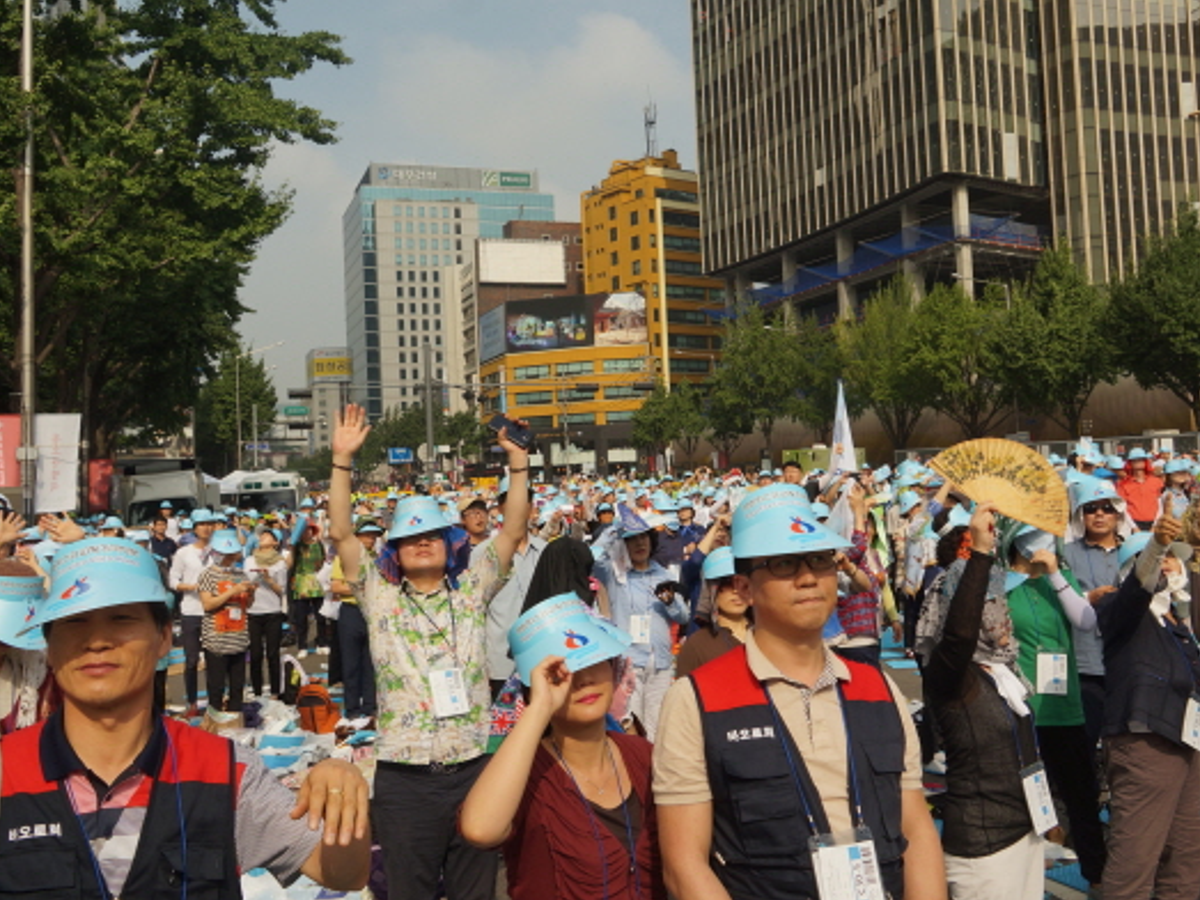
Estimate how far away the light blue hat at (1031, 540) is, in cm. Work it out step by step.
Edges: (1007, 542), (1056, 542)
True size ≈ 19.5 cm
Size in pixels = 1056 − 1007 = 49 px
Focal length ≈ 1200 px
Distance from the camera = focal length × true size / size in pixels = 1200 × 19.5 / 49 = 477.6 cm
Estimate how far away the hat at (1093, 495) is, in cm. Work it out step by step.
Edges: (1071, 503), (1123, 501)
True size ≈ 21.9 cm
Size in pixels = √((1123 − 1071)² + (503 − 501)²) = 52 px
Distance from the camera = focal length × true size / size in pixels = 1200 × 21.9 / 52 = 505.4 cm
